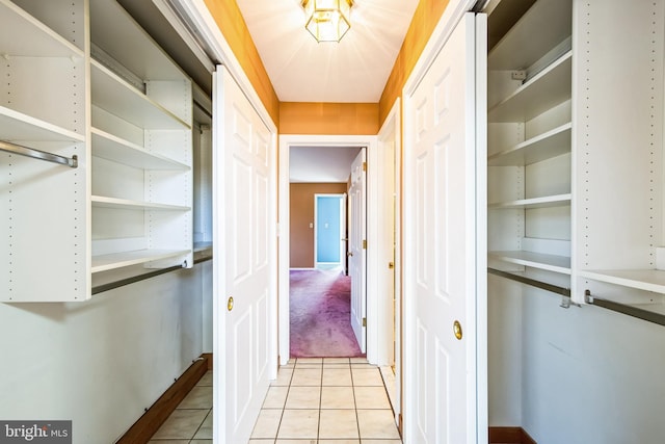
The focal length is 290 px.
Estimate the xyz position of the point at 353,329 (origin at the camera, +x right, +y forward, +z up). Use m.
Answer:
(0.24, 3.30, -1.22)

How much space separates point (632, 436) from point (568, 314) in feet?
1.48

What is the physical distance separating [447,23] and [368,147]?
1566mm

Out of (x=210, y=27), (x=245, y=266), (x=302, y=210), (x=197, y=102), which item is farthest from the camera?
(x=302, y=210)

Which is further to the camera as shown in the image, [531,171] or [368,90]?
[368,90]

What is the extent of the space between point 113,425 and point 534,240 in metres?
2.33

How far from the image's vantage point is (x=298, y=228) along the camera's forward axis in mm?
7742

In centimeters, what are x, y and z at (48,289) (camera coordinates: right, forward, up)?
(-91, 93, -22)

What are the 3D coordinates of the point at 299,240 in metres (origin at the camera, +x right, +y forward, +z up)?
(-0.88, 7.78, -0.50)

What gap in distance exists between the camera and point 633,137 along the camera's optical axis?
86cm

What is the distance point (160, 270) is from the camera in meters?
1.41

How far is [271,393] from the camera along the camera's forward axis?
2.18 metres

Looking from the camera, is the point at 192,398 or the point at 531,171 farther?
the point at 192,398

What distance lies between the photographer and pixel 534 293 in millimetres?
1525

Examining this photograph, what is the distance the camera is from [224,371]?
134 cm

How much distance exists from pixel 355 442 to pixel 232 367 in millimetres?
896

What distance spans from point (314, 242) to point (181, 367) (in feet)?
18.6

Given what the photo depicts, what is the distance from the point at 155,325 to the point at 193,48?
1.63 m

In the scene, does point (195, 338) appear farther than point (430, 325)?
Yes

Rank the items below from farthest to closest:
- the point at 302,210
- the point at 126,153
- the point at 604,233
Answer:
the point at 302,210 > the point at 126,153 > the point at 604,233

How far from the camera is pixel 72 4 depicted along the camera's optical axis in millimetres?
913

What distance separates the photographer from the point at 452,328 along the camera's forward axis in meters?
1.05

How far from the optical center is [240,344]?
5.14 ft
